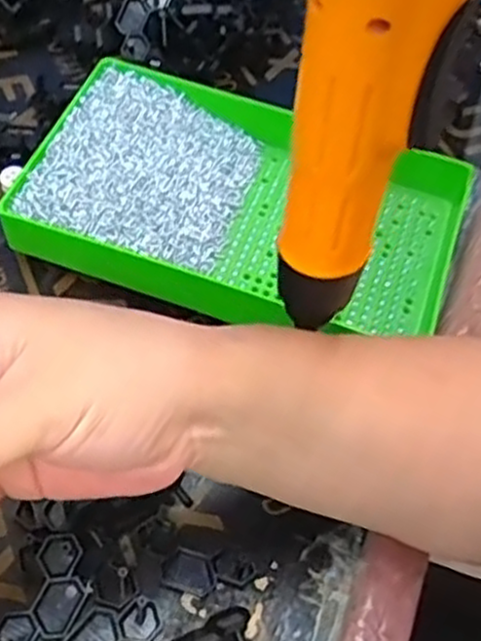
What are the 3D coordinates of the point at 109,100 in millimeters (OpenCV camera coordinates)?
(-83, -136, 484)

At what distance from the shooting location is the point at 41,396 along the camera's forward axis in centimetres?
23.4

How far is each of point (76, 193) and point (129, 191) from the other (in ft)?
0.103

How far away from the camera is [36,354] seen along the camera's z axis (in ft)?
0.794

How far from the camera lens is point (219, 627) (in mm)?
327

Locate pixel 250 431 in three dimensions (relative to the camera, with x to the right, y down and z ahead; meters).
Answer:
(0.003, 0.041, 0.278)

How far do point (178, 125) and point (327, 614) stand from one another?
299 mm

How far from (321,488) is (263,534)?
74mm

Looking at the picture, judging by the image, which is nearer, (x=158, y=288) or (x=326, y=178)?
(x=326, y=178)

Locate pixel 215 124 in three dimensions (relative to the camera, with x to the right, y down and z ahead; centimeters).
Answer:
(-1.7, -12.3, 49.5)

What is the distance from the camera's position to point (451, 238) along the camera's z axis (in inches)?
19.06

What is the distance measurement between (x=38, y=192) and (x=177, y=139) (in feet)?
0.313

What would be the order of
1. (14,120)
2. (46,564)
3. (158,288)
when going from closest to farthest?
(46,564) < (158,288) < (14,120)

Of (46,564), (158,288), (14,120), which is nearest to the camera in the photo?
(46,564)

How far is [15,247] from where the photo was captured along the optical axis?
1.443 ft

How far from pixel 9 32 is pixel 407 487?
44.4cm

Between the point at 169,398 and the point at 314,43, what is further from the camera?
the point at 169,398

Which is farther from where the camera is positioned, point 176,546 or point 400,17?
point 176,546

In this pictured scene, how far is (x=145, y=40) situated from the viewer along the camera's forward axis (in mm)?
562

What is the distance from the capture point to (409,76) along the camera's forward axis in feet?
0.698

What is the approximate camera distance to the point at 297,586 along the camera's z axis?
35.7 centimetres

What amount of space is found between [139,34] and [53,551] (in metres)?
0.377

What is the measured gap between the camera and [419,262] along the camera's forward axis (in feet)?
1.535
